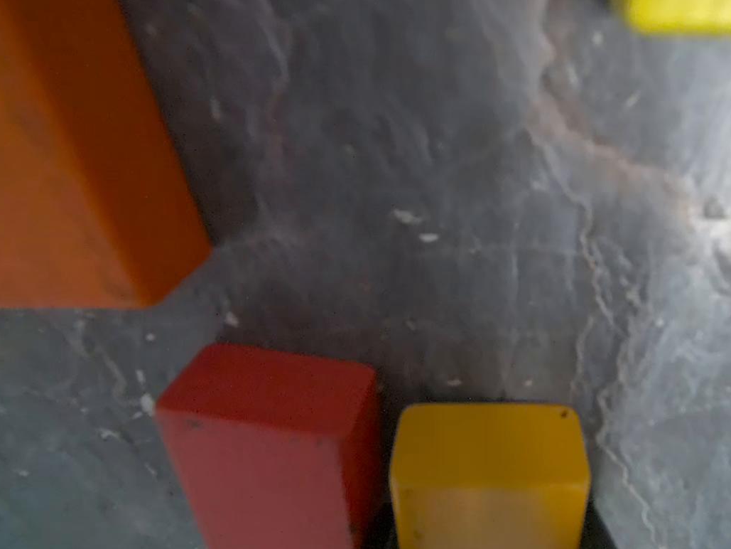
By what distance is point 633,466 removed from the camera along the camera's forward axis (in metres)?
0.075

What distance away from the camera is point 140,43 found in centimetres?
6.4

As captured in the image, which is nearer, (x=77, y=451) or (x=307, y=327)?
(x=307, y=327)

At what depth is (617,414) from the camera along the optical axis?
7.0 centimetres

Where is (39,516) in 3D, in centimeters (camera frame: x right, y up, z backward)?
(-7.4, -5.4, -13.8)

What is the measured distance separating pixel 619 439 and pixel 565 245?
0.036m

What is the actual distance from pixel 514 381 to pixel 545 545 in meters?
0.024

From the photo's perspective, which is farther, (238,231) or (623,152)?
(238,231)

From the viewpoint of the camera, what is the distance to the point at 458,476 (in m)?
0.068

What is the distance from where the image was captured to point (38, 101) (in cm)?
5.7

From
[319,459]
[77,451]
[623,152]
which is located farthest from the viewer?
[77,451]

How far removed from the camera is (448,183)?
60 mm

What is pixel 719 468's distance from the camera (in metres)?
0.069

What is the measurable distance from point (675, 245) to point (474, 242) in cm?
2.6

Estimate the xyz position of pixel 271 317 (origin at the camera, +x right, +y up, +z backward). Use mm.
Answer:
(-14, -6, -82)

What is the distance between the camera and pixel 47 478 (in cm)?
12.7

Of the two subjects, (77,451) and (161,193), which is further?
(77,451)

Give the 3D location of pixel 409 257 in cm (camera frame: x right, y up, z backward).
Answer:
(0.7, 0.2, -6.7)

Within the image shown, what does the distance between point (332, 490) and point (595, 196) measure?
0.181 ft

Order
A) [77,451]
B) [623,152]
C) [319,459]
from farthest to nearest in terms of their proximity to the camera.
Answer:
[77,451] > [319,459] > [623,152]

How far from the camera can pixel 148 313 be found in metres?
0.089

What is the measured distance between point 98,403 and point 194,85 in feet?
0.222
